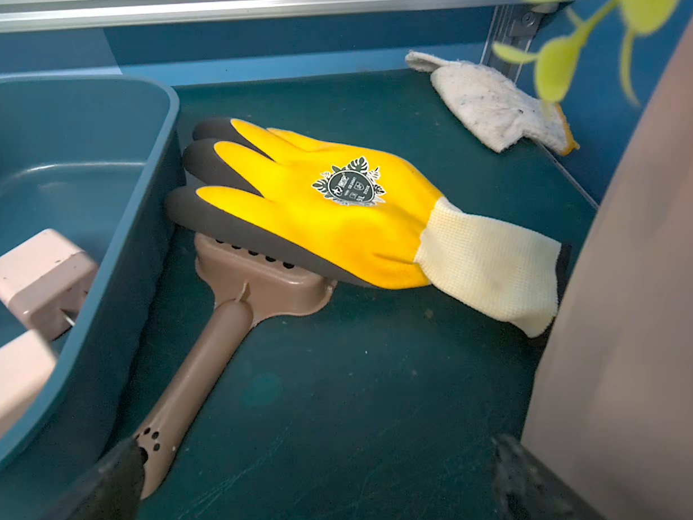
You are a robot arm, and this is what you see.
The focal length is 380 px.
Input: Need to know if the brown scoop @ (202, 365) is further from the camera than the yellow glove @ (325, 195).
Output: no
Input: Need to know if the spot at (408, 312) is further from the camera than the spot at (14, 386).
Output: yes
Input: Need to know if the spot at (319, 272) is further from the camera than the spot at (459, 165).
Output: no
